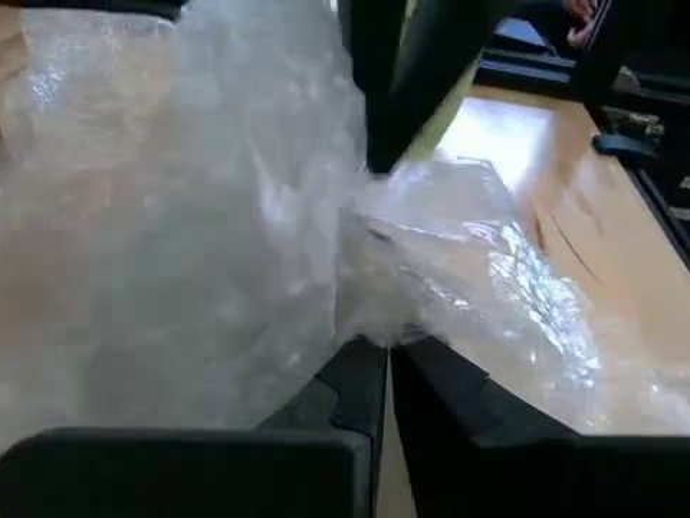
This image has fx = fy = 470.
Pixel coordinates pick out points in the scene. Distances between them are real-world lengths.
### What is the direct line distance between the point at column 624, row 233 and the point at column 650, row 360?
12.1cm

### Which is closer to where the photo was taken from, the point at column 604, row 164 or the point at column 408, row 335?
the point at column 408, row 335

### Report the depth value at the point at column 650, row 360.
24.9cm

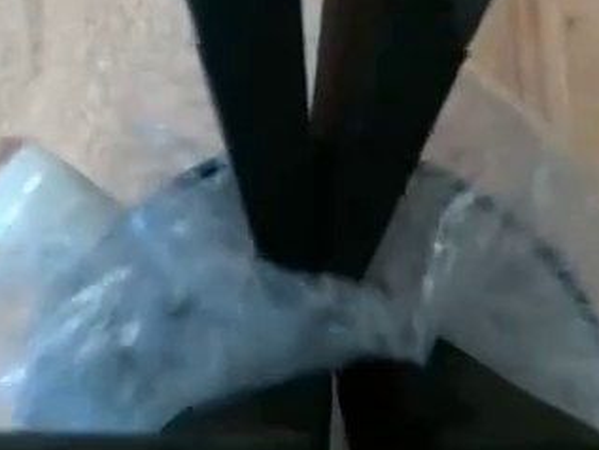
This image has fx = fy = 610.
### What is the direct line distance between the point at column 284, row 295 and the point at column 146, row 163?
12.5cm

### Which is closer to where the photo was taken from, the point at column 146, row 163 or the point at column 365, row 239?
the point at column 365, row 239

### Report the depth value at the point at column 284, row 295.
8.5cm

